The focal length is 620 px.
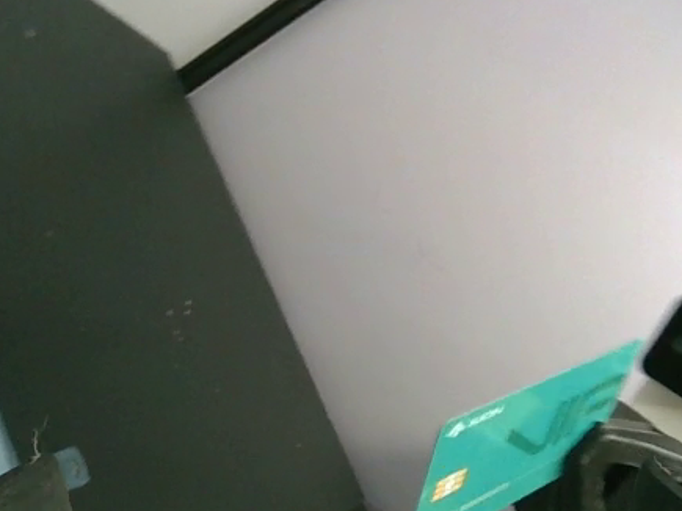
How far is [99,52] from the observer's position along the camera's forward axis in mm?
728

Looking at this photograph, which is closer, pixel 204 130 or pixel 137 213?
pixel 137 213

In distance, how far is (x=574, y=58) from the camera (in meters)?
0.789

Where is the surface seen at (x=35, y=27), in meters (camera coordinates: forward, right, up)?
(0.626, -0.306, 0.228)

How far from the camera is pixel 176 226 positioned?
0.674m

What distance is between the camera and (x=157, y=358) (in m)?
0.523

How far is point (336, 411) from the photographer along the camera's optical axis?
842mm

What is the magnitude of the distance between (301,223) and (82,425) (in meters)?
0.528

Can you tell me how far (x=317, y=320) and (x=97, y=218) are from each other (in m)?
0.386

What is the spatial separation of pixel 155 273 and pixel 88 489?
0.243 meters

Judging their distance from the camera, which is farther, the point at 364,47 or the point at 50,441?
the point at 364,47

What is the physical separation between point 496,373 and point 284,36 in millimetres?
585

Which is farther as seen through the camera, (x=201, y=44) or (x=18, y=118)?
(x=201, y=44)

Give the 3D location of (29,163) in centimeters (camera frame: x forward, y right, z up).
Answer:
(50.5, -25.4, 7.4)

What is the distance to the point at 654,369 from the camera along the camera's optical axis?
27.0cm

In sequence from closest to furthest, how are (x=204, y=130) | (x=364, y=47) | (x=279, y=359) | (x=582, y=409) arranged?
1. (x=582, y=409)
2. (x=279, y=359)
3. (x=364, y=47)
4. (x=204, y=130)

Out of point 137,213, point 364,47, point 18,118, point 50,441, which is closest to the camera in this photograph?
point 50,441

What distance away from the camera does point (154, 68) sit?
0.859m

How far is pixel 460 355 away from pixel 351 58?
0.450 metres

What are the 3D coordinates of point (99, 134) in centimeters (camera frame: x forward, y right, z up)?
(62.9, -24.4, 12.2)

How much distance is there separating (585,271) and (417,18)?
0.421 meters

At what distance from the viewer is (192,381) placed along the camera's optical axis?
0.550 metres

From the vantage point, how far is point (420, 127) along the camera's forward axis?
853 mm
